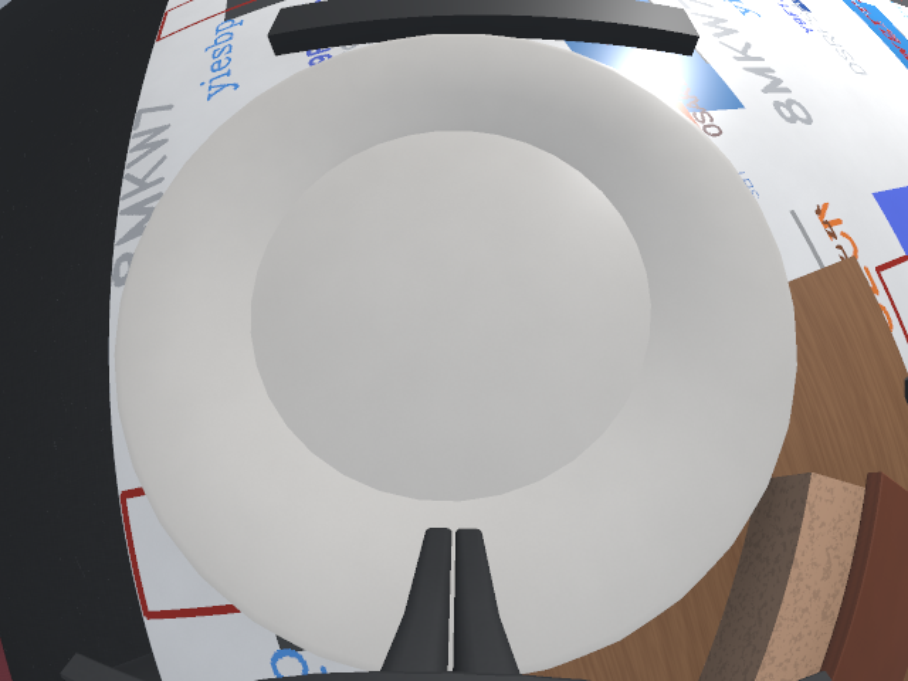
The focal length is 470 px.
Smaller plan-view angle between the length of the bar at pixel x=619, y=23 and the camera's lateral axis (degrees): 1
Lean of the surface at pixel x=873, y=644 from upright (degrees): 69
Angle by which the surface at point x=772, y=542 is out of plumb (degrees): 0
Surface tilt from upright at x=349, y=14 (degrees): 89
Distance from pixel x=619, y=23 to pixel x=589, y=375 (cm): 18
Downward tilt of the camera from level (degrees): 71
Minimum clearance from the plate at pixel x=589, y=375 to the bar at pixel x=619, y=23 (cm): 2
